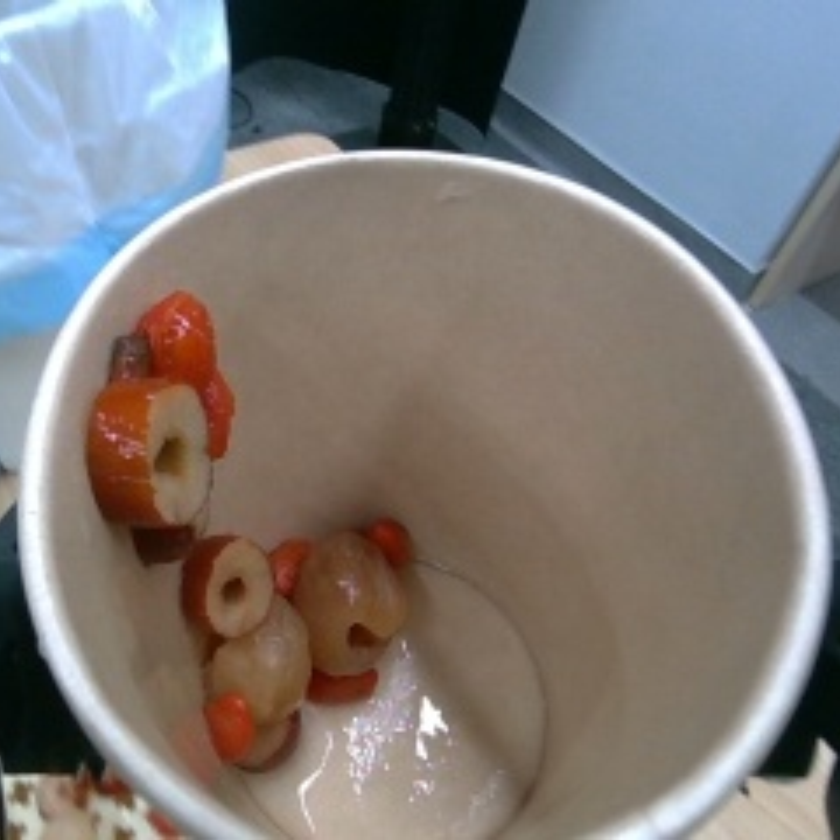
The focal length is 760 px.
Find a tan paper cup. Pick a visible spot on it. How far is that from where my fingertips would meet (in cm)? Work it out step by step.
Where the fingertips would meet: at (373, 464), depth ≈ 11.2 cm
Tan paper cup: at (509, 379), depth ≈ 11.6 cm
Forward = object depth - fingertip depth = 11.6 - 11.2 = 0.4 cm
Right of the fingertips ≈ 2.1 cm
Down from the fingertips ≈ -1.3 cm
Straight-line distance = sqrt(forward^2 + right^2 + down^2) = sqrt(0.4^2 + 2.1^2 + (-1.3)^2) = 2.5 cm
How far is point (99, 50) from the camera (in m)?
0.265
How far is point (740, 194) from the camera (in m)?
1.434
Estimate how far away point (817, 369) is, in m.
1.402
